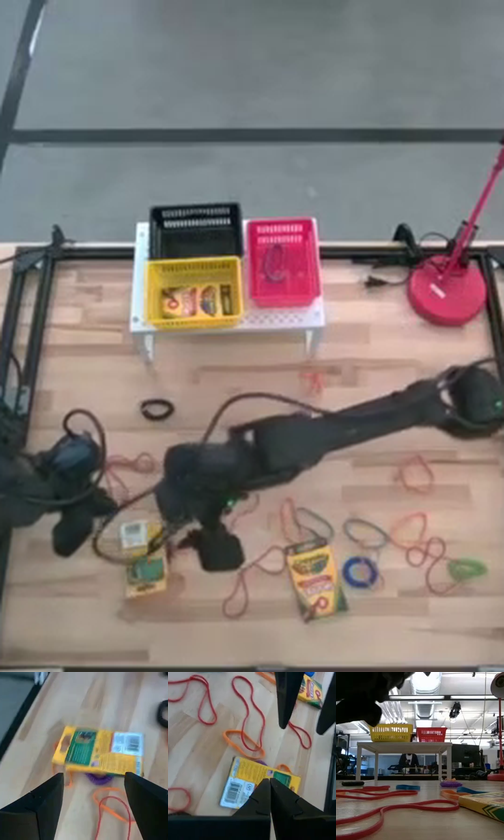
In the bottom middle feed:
The spot at column 168, row 683 and the spot at column 272, row 727: which one is nearer to the camera?
Answer:
spot at column 168, row 683
camera to the spot at column 251, row 735 distance pls
Give it in cm.
Answer:
26.4
please estimate depth for the spot at column 278, row 831
Give it in cm.
Answer:
7.7
From where the camera is, is the spot at column 283, row 699 the more distant one compared to the spot at column 242, row 739?
Answer:
no
In this image, is the spot at column 212, row 706 over 20 cm away from the camera?
Answer:
yes
